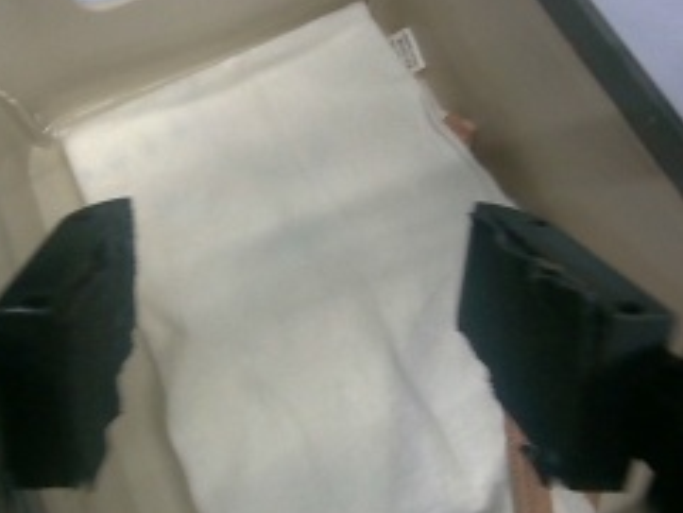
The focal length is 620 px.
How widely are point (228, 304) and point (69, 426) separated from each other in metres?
0.147

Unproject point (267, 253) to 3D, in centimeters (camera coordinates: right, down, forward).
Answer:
(-2.8, -0.1, 22.7)

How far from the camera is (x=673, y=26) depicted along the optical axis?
0.303 m

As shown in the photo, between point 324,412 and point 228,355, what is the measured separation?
38 millimetres

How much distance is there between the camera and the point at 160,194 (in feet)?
0.752

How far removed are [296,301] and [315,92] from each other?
88 millimetres

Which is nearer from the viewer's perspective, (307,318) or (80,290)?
(80,290)

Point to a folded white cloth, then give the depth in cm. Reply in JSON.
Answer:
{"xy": [310, 324], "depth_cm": 22.0}

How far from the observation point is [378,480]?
20.5 cm

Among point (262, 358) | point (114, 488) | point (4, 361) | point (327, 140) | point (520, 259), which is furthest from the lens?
point (327, 140)

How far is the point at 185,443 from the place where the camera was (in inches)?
7.98

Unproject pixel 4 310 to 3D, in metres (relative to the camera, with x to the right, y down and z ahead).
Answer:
(-0.040, 0.007, 0.067)

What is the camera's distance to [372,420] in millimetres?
211

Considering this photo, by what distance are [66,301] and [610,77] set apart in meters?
0.169

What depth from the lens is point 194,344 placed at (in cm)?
21.3

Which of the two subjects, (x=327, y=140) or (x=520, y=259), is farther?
(x=327, y=140)

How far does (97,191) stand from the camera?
227mm

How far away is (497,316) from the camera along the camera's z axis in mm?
98
